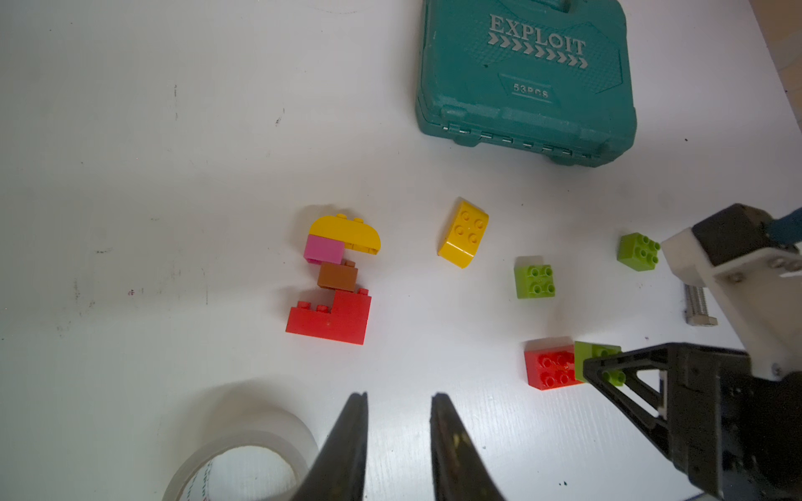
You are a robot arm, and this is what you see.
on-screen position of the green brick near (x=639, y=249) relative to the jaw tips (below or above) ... above
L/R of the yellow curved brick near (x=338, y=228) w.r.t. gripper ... left
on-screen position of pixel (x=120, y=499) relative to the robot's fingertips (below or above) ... below
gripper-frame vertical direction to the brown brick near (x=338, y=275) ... down
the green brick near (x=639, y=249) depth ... 0.313 metres
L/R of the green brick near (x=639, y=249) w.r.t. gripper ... right
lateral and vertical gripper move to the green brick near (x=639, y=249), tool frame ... 0.268 metres to the right, 0.052 metres down
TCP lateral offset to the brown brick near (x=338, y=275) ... 0.052 metres to the left
